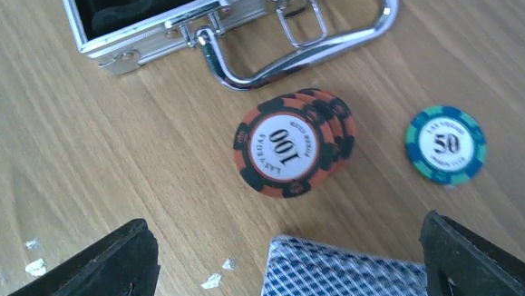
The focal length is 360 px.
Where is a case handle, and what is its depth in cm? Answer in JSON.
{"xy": [319, 50], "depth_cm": 18.3}
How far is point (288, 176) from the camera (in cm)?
13.7
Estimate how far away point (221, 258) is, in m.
0.17
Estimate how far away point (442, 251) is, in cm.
8.3
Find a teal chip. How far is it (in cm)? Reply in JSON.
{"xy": [444, 138], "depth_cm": 17.7}
